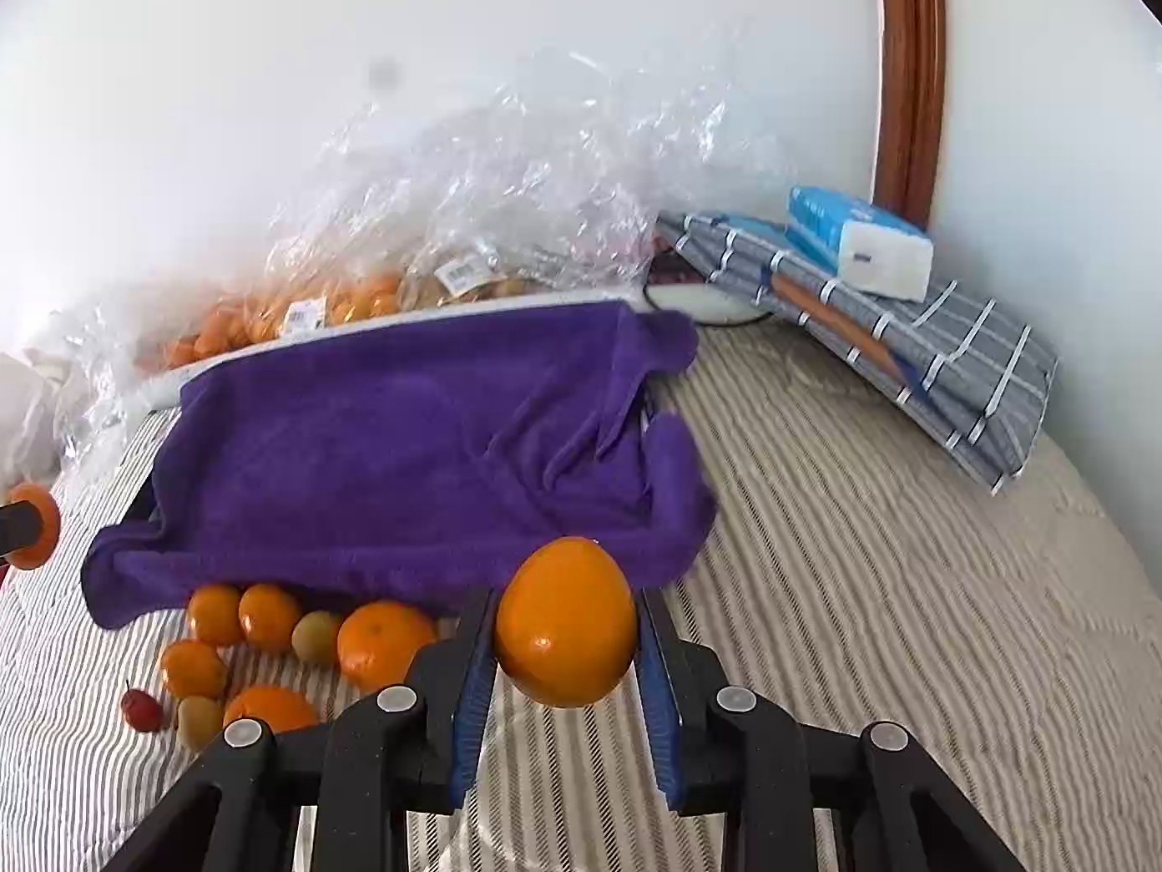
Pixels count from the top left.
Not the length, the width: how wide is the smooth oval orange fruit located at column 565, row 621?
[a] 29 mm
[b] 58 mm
[a] 29 mm
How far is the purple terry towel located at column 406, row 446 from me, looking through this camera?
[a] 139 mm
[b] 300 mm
[b] 300 mm
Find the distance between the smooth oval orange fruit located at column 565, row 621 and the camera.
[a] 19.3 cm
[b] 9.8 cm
[b] 9.8 cm
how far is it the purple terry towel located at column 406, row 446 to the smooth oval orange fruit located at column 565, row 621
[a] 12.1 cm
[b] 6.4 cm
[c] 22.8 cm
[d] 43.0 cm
[c] 22.8 cm
